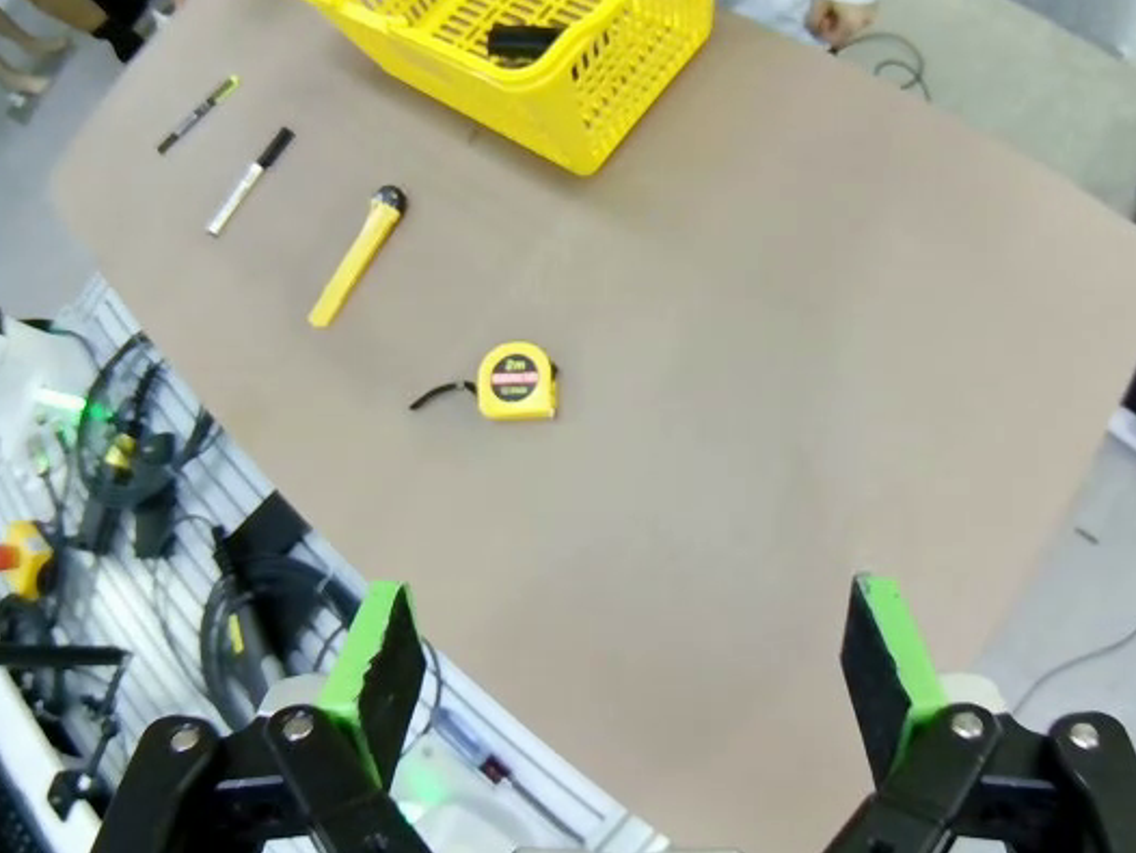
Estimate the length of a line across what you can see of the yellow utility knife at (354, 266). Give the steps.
Actual size ≈ 14.1 cm
Edges: (321, 327), (397, 189)
Size in pixels = √((397 − 321)² + (327 − 189)²) = 158 px
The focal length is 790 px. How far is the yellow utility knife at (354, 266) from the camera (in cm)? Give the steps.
Depth = focal length × actual size / size in pixels = 790 × 14.1 / 158 = 70.5 cm
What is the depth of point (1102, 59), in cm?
160.0
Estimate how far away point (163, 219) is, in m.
0.769
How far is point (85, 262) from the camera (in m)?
1.983
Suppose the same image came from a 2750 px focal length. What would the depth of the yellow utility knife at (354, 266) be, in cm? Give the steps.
Depth = focal length × actual size / size in pixels = 2750 × 14.1 / 158 = 245.4 cm
